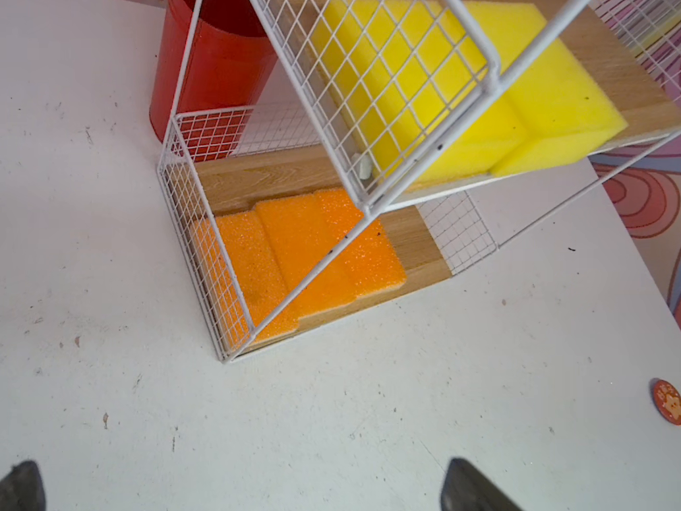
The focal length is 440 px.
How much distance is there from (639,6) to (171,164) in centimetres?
80.6

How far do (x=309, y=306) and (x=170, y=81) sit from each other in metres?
0.235

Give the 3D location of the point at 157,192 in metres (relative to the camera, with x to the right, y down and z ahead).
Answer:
(-0.186, -0.059, 0.418)

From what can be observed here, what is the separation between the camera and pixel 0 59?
0.385m

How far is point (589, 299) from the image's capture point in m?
0.679

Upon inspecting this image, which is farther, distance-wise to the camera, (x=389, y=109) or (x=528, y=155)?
(x=528, y=155)

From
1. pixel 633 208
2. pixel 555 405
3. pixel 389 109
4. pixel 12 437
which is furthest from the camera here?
pixel 633 208

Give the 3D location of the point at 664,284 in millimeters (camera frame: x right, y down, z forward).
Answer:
(488, 39, 824)

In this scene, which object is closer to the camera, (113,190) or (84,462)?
(84,462)

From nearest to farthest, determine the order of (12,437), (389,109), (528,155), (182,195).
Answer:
(389,109)
(528,155)
(12,437)
(182,195)

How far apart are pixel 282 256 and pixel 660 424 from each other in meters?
0.513

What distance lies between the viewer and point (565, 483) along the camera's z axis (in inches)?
20.67

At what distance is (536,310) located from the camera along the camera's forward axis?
0.619 metres

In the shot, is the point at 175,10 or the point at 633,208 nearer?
the point at 175,10

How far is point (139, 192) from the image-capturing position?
1.339 feet

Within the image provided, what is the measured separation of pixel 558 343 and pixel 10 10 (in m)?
0.737

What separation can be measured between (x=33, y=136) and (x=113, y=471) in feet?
0.974

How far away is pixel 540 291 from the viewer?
0.638 metres

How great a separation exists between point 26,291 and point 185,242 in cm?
14.4

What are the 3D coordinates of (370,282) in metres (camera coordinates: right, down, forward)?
(0.025, 0.024, 0.462)

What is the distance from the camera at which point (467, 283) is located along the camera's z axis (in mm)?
580

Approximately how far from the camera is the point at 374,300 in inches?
18.72

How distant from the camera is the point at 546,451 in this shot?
0.531m
